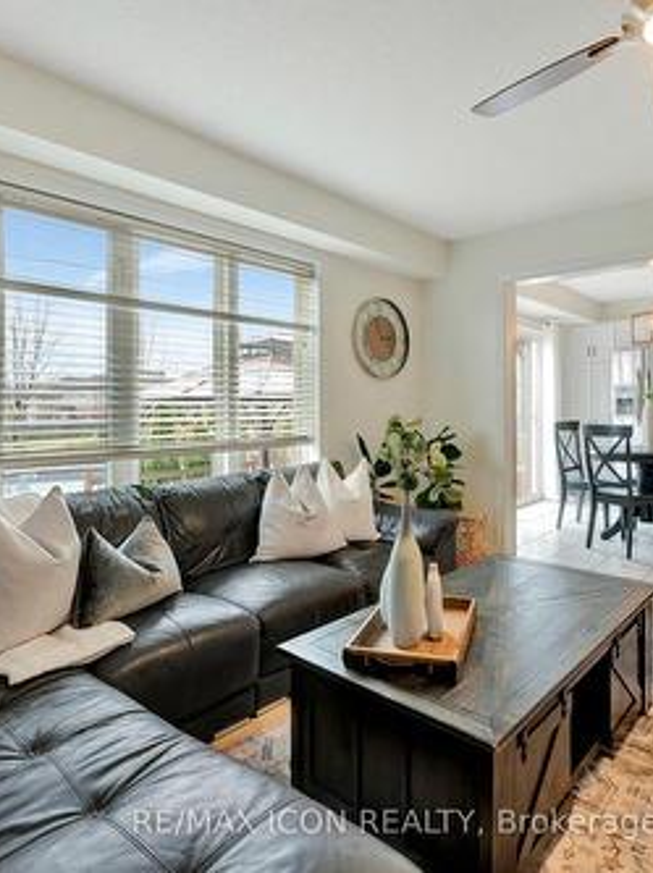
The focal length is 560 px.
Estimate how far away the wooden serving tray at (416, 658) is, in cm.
153.6
